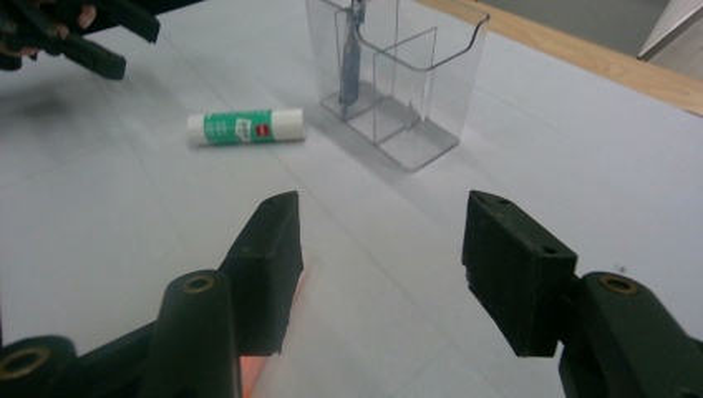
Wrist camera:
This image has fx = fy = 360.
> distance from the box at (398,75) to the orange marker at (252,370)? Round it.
0.19 m or so.
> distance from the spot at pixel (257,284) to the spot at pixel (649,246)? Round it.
0.26 m or so.
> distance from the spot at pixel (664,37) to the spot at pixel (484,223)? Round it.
1.94 m or so.
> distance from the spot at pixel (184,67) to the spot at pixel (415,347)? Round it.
0.37 m or so.
